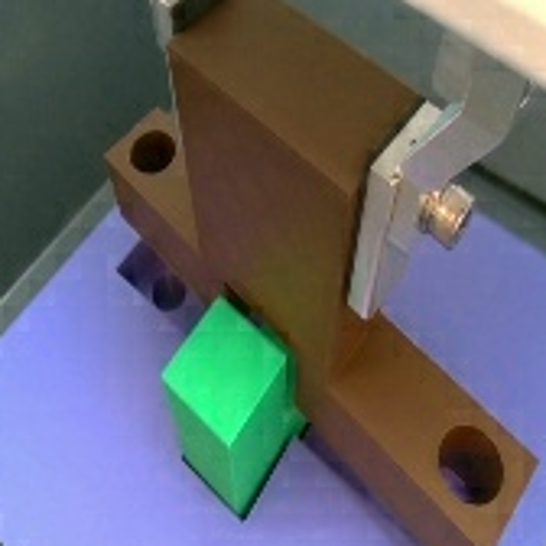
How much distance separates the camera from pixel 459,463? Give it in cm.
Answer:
18.0 cm
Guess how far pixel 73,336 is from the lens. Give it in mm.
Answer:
231 mm
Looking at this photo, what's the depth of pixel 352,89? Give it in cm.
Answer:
12.5 cm
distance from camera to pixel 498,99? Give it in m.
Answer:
0.093 m
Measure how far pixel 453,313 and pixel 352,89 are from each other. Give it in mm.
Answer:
139 mm
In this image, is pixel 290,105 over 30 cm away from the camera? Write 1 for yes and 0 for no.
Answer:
0
